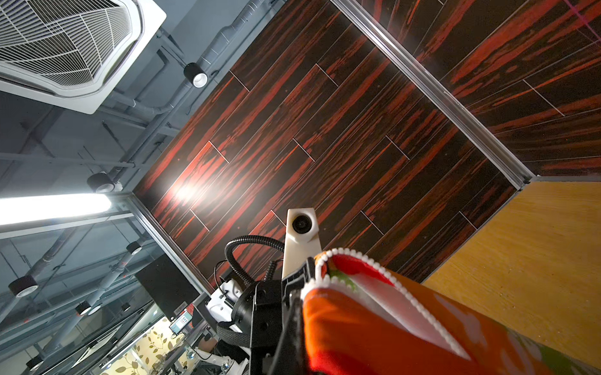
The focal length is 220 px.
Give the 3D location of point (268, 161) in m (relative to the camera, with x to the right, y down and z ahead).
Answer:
(-0.113, -0.088, 0.784)

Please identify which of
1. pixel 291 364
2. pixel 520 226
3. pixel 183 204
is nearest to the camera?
pixel 291 364

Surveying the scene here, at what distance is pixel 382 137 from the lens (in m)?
0.728

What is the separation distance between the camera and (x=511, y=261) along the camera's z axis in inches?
18.64

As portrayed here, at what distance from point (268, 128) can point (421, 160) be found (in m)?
0.539

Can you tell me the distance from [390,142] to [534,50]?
373mm

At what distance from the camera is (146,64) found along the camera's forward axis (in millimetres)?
2061

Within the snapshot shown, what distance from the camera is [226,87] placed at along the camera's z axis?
0.801m

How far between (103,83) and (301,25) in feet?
5.388

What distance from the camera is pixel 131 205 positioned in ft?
2.770

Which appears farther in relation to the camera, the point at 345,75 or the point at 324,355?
the point at 345,75

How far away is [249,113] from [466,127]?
2.392 feet

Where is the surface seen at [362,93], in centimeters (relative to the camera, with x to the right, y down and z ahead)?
(21.5, -30.3, 73.3)

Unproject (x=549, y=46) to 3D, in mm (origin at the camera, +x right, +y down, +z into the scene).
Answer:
(439, -234, 366)

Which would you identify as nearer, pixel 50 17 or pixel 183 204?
pixel 183 204

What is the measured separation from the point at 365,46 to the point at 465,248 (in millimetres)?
678

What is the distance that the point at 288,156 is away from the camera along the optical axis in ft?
2.537

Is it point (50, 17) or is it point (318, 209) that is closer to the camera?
point (318, 209)

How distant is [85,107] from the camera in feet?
5.257

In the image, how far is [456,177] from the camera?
0.700 meters

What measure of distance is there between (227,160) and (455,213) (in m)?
0.813

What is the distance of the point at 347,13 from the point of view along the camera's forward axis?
72.9cm

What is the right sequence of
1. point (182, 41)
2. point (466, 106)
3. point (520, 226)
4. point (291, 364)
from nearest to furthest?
point (291, 364)
point (520, 226)
point (466, 106)
point (182, 41)
